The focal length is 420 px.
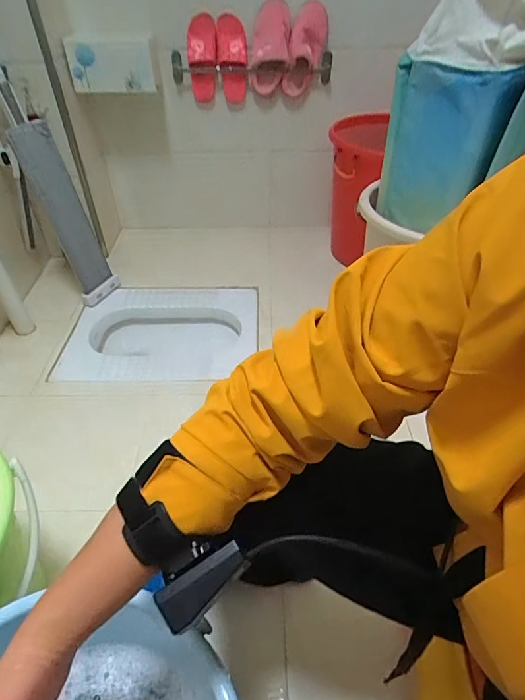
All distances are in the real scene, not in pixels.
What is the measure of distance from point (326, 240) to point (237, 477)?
1354mm

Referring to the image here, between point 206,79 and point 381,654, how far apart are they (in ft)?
4.63

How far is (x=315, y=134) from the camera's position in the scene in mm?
1377

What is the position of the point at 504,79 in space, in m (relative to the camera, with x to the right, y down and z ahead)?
(0.391, -0.437, 0.681)

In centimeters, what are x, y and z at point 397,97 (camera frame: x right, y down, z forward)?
(27.3, -51.1, 85.4)

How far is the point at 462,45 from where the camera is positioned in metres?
0.69

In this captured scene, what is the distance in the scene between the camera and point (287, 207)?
5.022 feet

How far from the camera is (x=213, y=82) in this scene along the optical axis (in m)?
1.26

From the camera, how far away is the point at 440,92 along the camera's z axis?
75.3 cm

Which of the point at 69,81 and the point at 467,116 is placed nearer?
the point at 467,116

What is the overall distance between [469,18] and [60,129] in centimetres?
101.9

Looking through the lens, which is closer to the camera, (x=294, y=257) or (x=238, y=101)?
(x=238, y=101)

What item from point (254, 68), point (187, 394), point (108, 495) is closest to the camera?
point (108, 495)

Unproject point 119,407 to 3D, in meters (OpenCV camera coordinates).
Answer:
(-0.345, 0.139, 1.017)

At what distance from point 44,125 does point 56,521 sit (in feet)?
2.97

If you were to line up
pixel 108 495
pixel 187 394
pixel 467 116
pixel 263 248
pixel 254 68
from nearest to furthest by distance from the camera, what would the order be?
pixel 467 116
pixel 108 495
pixel 187 394
pixel 254 68
pixel 263 248

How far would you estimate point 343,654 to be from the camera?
0.63 m

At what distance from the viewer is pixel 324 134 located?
1.42 metres

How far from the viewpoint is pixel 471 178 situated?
79.0cm

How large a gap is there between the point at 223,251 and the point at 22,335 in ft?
2.24

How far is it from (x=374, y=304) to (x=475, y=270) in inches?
2.68

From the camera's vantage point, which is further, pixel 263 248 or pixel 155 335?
pixel 263 248

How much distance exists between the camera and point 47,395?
1.02m
